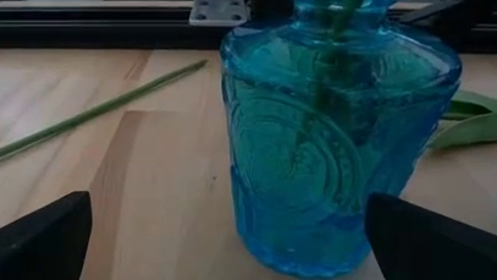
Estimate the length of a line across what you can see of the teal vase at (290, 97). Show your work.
True span ≈ 6.3 cm
Edges: (223, 61), (414, 163)
Span in the image = √((414 - 223)² + (163 - 61)²) = 217 px
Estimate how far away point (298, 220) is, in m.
0.125
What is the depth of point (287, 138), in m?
0.111
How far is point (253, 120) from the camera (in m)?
0.113
